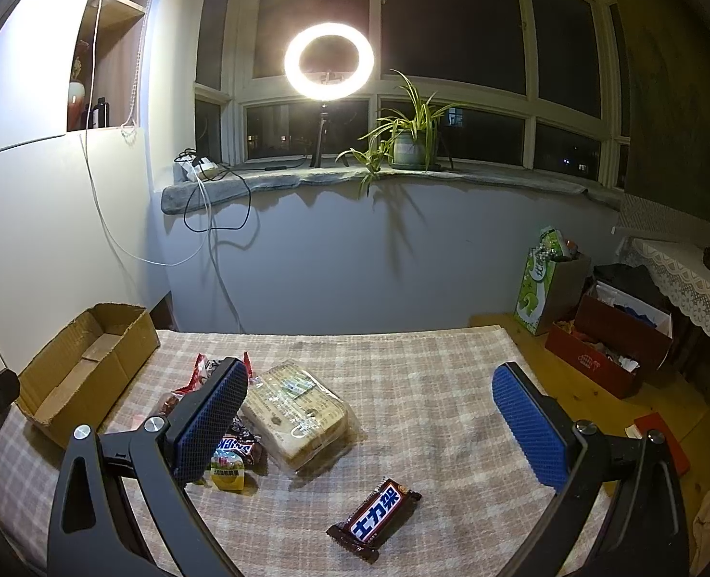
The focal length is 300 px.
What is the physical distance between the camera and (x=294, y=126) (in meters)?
1.33

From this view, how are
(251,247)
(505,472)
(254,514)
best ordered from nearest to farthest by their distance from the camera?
(254,514)
(505,472)
(251,247)

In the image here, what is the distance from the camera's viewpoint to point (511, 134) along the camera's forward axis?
1.34 metres

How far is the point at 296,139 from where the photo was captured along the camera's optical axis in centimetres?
136.6

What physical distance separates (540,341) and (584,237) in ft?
1.33

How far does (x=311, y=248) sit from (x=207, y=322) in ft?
1.48

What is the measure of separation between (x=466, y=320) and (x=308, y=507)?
815mm

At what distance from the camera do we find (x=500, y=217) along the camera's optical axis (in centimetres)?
75.9

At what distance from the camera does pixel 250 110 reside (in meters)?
1.27

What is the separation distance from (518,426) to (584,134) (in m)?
2.09

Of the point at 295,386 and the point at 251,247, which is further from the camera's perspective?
the point at 251,247

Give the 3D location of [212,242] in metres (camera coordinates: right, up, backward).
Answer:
(-0.410, 0.129, -0.775)

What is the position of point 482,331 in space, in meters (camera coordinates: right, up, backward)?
(0.200, -0.070, -0.433)

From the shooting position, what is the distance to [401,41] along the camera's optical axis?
1.11 m

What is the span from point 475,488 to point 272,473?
0.19m

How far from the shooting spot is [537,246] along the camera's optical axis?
2.465 feet

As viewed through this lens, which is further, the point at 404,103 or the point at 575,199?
the point at 404,103

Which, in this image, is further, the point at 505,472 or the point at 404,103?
the point at 404,103

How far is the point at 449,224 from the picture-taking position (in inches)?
30.33

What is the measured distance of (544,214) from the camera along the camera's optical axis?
749 mm

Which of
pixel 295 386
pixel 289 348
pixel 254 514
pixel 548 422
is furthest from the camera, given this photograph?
pixel 289 348

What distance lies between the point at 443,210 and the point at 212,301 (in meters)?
0.74

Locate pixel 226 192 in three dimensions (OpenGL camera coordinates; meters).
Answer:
(-0.348, 0.253, -0.712)
